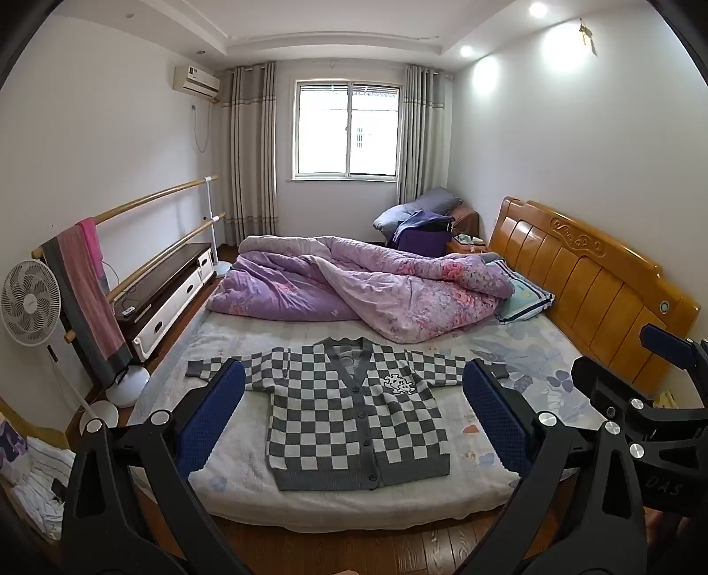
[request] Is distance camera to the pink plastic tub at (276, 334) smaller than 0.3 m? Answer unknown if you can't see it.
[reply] unknown
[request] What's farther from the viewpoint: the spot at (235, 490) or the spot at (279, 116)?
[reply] The spot at (279, 116) is the farther one.
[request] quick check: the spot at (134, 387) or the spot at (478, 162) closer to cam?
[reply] The spot at (134, 387) is closer to the camera.
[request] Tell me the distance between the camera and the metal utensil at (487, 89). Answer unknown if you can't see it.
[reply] unknown
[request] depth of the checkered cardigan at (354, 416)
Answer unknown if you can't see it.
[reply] The checkered cardigan at (354, 416) sits about 0.81 m away.
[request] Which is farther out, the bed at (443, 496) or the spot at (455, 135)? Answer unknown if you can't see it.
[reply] I think the spot at (455, 135).
